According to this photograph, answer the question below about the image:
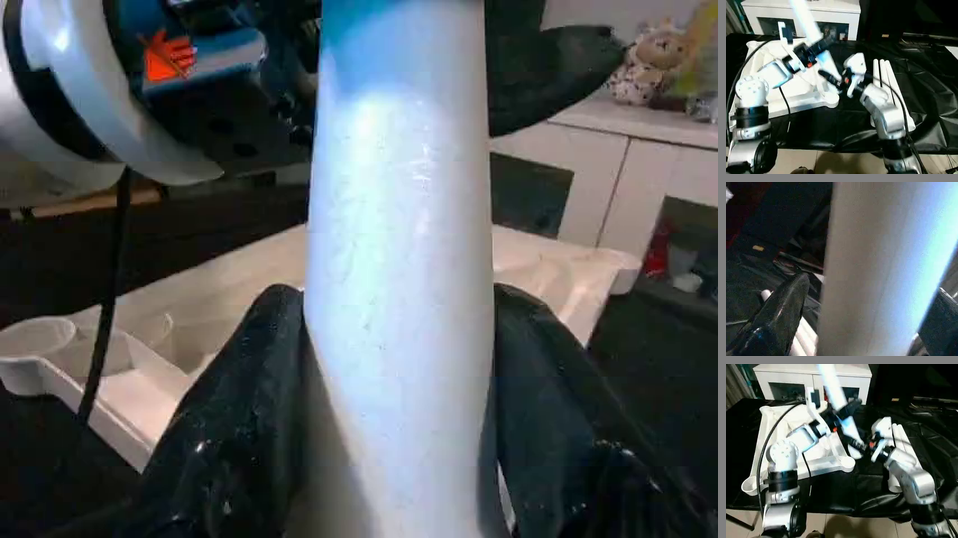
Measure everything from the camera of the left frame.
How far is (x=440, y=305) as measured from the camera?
0.084 m

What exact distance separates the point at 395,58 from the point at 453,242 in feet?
0.144

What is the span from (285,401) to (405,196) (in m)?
0.045

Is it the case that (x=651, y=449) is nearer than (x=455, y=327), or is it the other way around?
(x=651, y=449)

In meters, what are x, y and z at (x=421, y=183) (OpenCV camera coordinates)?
(0.012, -0.018, 0.089)

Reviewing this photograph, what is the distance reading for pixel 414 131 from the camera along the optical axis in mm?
92

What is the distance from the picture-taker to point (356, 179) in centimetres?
9.2

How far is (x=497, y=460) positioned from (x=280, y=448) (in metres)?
0.043

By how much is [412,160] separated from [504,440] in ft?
0.189

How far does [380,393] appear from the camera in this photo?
0.261 ft

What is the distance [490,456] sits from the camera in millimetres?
83

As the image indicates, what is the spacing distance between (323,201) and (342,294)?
0.075 feet

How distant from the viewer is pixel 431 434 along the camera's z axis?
0.078m

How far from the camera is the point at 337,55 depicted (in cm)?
10.4

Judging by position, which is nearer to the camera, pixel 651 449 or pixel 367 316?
pixel 651 449

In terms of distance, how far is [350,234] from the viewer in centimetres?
9.0

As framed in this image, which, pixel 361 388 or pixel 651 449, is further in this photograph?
pixel 361 388

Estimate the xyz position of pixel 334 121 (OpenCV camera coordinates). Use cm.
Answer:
(-0.6, -3.4, 9.9)

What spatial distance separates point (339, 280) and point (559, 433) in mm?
47

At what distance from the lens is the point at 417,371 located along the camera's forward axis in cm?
8.0

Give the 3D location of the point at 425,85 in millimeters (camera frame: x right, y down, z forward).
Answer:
(14, -41, 95)
